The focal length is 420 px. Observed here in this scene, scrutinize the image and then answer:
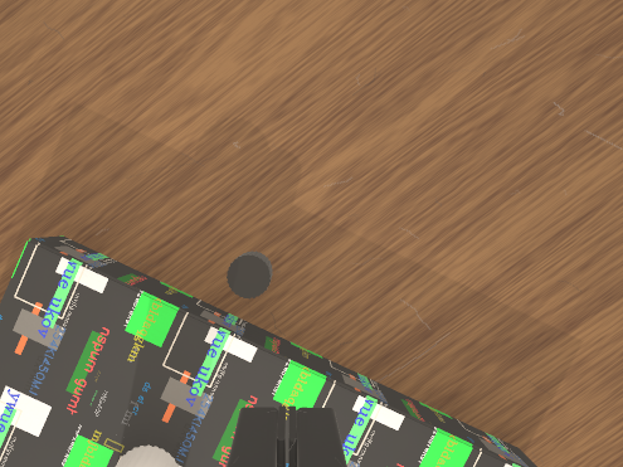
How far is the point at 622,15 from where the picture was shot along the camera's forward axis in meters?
0.187

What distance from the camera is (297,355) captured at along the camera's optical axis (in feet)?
0.557

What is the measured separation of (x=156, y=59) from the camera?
0.581 ft

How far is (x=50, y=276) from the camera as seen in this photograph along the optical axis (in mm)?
154

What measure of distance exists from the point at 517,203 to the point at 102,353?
0.181 meters

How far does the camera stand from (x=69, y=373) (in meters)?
0.155

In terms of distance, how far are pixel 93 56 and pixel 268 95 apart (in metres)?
0.076

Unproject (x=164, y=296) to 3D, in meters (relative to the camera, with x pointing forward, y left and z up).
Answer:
(0.162, 0.058, -0.025)

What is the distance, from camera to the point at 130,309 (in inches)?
6.13

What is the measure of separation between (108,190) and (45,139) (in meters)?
0.035

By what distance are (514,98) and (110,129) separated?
17.2 cm

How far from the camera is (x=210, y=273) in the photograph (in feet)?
0.595

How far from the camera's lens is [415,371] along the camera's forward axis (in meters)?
0.188

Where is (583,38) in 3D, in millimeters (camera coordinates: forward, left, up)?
(186, -113, 81)
